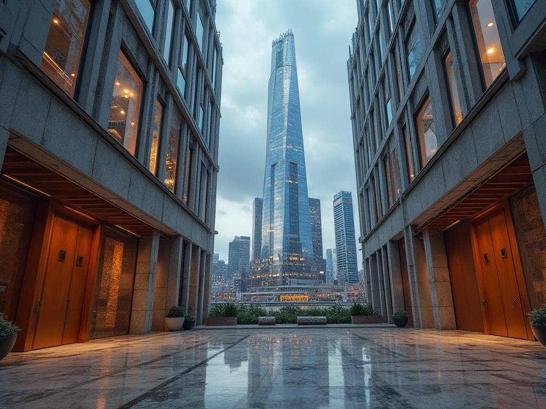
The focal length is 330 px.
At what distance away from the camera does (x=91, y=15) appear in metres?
12.9

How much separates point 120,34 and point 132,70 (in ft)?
6.18

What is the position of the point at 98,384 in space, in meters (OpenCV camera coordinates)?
(-2.95, 3.08, 5.78)

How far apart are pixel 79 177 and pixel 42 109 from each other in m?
2.57

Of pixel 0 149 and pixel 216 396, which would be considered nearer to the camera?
pixel 216 396

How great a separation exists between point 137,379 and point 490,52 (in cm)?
1443

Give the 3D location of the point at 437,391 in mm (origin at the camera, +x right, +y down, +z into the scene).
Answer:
(2403, 2731, 4747)

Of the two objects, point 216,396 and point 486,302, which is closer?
point 216,396

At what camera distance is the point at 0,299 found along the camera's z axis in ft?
35.7

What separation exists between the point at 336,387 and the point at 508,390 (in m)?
2.51

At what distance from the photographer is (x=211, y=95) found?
103 feet

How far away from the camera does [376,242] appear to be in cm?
2833

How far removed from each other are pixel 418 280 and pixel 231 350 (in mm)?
12875

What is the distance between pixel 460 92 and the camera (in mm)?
13310

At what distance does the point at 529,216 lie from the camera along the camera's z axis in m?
11.7

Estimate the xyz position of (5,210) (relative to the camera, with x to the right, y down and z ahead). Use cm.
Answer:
(-859, 20, 1106)

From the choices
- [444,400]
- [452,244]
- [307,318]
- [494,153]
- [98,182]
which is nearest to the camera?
[444,400]

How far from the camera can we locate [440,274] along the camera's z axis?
17.8m

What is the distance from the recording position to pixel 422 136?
18149 mm

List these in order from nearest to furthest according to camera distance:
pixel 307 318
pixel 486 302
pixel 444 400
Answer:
1. pixel 444 400
2. pixel 486 302
3. pixel 307 318

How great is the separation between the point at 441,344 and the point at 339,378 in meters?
6.54

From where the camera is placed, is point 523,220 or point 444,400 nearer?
point 444,400

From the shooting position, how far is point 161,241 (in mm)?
21456
